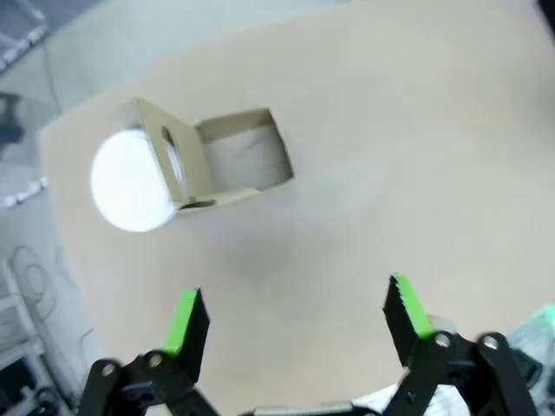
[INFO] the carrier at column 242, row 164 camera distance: 42.5cm.
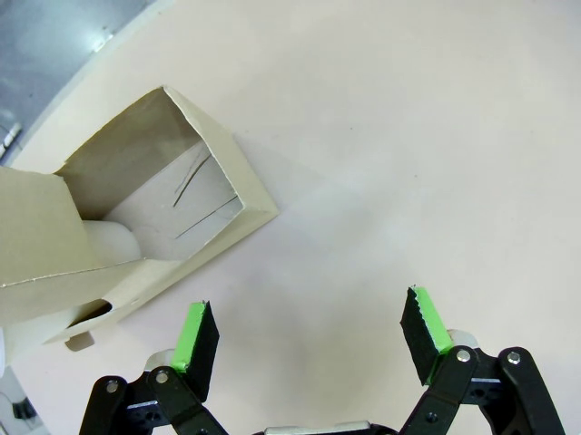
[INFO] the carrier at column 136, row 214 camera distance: 25.7cm.
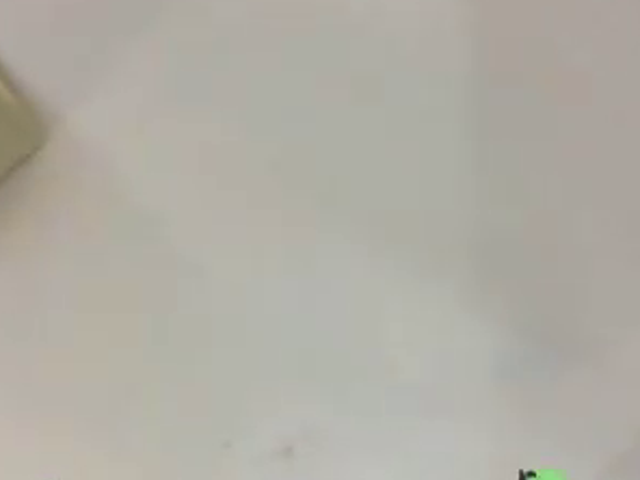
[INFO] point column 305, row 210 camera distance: 35.9cm.
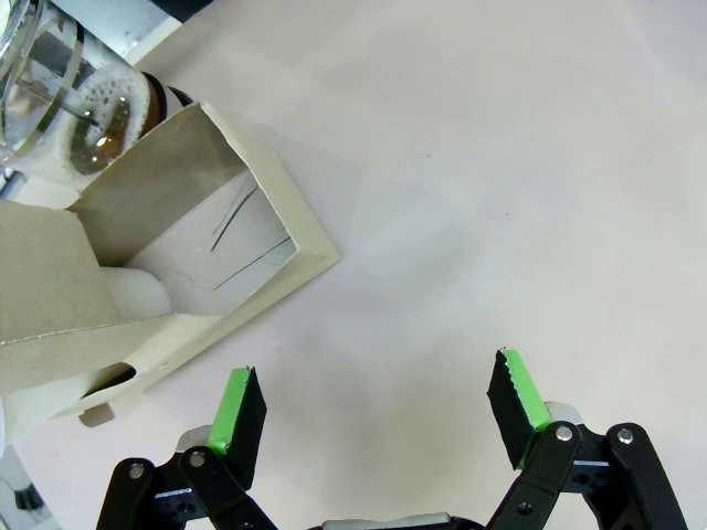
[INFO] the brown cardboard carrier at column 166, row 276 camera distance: 25.6cm.
